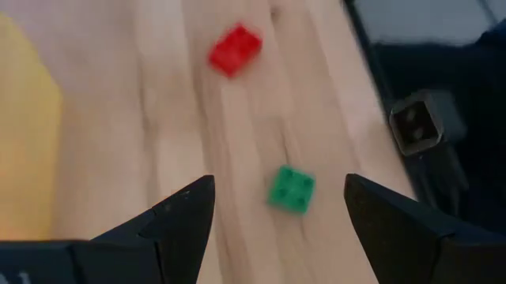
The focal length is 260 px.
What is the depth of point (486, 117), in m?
0.276
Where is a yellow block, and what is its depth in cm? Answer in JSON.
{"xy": [30, 98], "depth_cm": 16.8}
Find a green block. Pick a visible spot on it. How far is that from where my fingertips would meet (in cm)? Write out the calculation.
Where the fingertips would meet: at (278, 189), depth ≈ 11.0 cm
Green block: at (290, 194), depth ≈ 19.8 cm
Forward = object depth - fingertip depth = 19.8 - 11.0 = 8.8 cm
Right of the fingertips ≈ 1.7 cm
Down from the fingertips ≈ 2.0 cm
Distance = √(forward² + right² + down²) = √(8.8² + 1.7² + 2.0²) = 9.2 cm
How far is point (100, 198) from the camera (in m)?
0.195
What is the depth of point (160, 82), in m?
0.233
